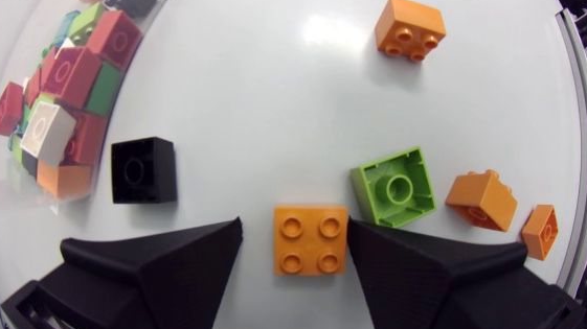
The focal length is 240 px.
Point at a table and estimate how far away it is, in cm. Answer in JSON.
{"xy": [262, 87], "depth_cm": 12.2}
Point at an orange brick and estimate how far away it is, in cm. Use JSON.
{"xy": [311, 240], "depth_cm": 9.7}
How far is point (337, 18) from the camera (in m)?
0.12
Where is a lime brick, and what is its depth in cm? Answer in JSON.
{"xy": [397, 188], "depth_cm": 10.5}
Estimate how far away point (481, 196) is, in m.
0.09
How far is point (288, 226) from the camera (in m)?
0.10
